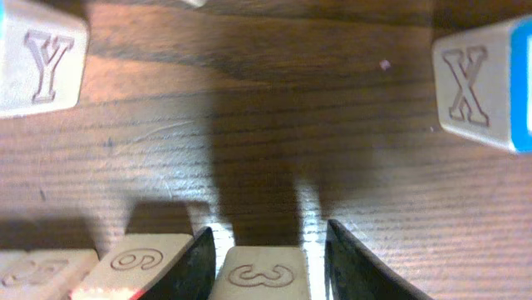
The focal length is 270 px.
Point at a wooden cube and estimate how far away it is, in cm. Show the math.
Pixel: (480, 57)
Edge pixels: (482, 27), (482, 142)
Span in the image = 142 − 27 = 115 px
Real span ≈ 2.9 cm
Depth = focal length × real span ÷ span in the image = 270 × 2.9 ÷ 115 = 6.8 cm
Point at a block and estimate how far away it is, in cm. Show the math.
Pixel: (263, 273)
Edge pixels: (219, 273), (307, 273)
Span in the image = 307 − 219 = 88 px
Real span ≈ 2.8 cm
Depth = focal length × real span ÷ span in the image = 270 × 2.8 ÷ 88 = 8.6 cm
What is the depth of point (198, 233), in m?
0.087
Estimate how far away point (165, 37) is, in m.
0.090
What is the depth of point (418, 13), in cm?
8.5
